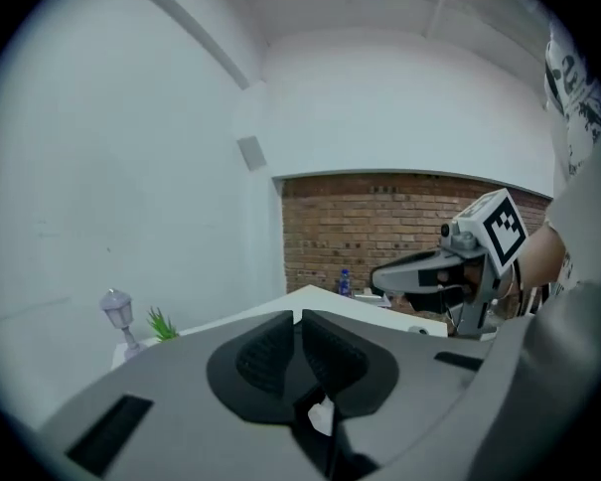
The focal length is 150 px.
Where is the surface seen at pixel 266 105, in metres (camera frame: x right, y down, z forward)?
(-0.286, -1.158, 1.011)

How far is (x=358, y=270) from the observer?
1234 millimetres

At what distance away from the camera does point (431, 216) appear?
1.044 metres

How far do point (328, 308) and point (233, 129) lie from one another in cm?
127.0

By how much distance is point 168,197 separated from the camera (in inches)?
20.61

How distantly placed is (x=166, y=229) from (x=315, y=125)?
1212 millimetres

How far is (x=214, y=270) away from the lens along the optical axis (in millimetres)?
813

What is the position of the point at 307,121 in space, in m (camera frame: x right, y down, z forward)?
(0.059, -0.952, 1.015)

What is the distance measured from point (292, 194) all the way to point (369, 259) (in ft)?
2.872

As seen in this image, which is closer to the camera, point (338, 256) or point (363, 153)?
point (363, 153)

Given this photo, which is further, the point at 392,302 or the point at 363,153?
the point at 392,302

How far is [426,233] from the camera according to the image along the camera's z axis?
1.069 meters

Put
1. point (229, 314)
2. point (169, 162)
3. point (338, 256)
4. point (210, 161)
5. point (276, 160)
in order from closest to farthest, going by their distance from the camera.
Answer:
1. point (169, 162)
2. point (210, 161)
3. point (229, 314)
4. point (276, 160)
5. point (338, 256)

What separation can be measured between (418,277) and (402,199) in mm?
1235

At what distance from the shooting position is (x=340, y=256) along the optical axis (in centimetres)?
125.9

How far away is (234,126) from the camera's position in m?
0.882

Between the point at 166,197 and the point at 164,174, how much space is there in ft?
0.339

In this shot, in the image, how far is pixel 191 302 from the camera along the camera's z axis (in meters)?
0.644

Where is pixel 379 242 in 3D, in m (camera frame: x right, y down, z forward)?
(0.663, 0.022, 1.172)

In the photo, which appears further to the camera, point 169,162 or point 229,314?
point 229,314

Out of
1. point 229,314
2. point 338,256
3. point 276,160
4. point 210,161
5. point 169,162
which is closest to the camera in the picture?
point 169,162

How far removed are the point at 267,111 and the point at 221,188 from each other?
2.712 ft

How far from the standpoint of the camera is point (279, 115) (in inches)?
41.32
